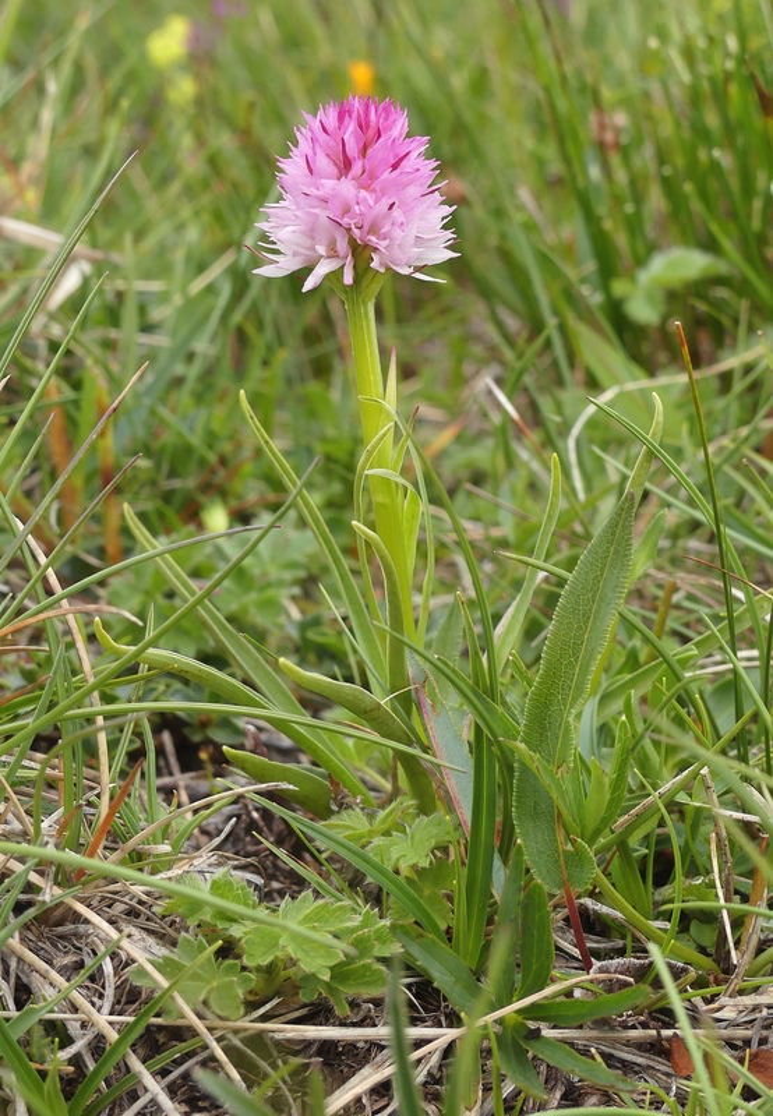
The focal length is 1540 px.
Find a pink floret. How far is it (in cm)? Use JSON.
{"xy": [356, 197], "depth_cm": 17.2}
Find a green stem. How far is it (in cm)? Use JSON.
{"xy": [387, 509], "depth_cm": 18.7}
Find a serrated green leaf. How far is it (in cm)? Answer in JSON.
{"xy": [203, 978], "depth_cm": 17.0}
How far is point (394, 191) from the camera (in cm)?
17.3
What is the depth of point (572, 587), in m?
0.182
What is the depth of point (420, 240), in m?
0.179
